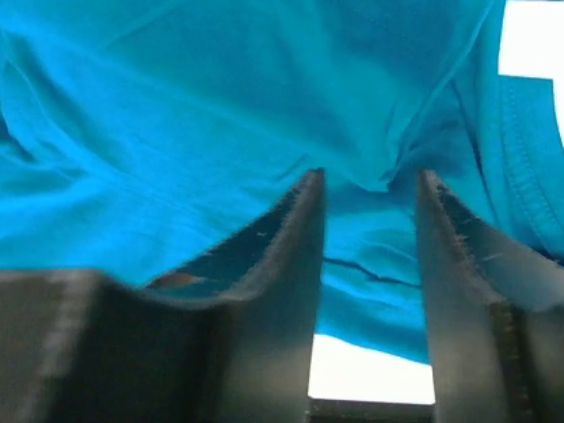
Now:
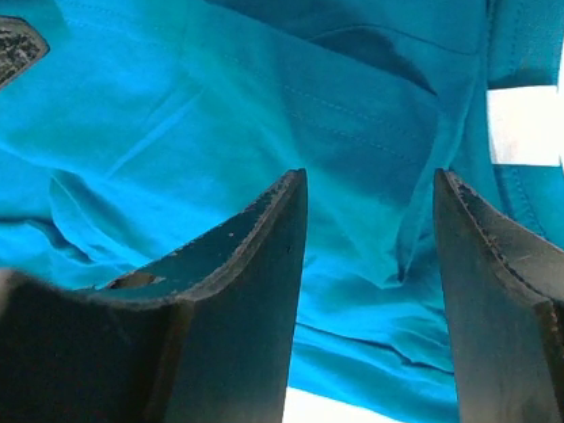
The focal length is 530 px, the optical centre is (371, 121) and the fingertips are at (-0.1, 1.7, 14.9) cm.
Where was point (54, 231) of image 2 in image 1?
out of view
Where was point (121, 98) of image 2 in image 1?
out of view
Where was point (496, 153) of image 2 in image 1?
[501, 64]
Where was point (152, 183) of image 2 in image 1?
[147, 63]
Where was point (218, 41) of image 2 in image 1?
out of view
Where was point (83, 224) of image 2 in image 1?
[36, 115]
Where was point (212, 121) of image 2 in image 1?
[227, 3]
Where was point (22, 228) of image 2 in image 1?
out of view
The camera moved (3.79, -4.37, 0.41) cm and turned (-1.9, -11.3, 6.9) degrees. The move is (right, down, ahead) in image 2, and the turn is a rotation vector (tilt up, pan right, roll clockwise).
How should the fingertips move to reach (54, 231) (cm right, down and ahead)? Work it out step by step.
In image 1: out of view, so can't triangulate
Estimated depth ≈ 26.6 cm
Right of the camera ≈ -16.1 cm
Down from the camera ≈ 5.6 cm
From the fingertips = (right, down, depth) - fingertips = (-16.1, 5.6, 26.6) - (-0.1, 1.7, 14.9) = (-16.0, 3.9, 11.7) cm
Between the fingers? no
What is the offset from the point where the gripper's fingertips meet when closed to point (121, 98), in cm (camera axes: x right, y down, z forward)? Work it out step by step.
In image 1: out of view, so can't triangulate
Estimated depth ≈ 19.9 cm
Right of the camera = (x - centre x) * depth / focal length = (121 - 371) * 19.9 / 530 = -9.4 cm
Down from the camera = (y - centre y) * depth / focal length = (98 - 121) * 19.9 / 530 = -0.9 cm
From the fingertips = (right, down, depth) - fingertips = (-9.4, -0.9, 19.9) - (-0.1, 1.7, 14.9) = (-9.3, -2.6, 5.0) cm
Between the fingers? no
